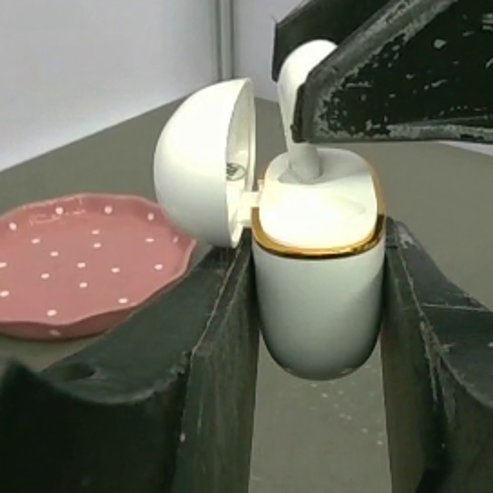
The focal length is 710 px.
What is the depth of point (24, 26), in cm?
78.1
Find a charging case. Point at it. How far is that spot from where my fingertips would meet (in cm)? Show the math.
Where the fingertips would meet: at (320, 239), depth ~ 14.9 cm
Charging case: at (316, 229), depth ~ 11.4 cm
Forward = object depth - fingertip depth = 11.4 - 14.9 = -3.5 cm
Right of the fingertips ~ -0.1 cm
Down from the fingertips ~ -0.6 cm
Total distance = sqrt(forward**2 + right**2 + down**2) = sqrt((-3.5)**2 + (-0.1)**2 + (-0.6)**2) = 3.6 cm
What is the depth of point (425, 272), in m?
0.114
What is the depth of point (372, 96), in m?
0.128
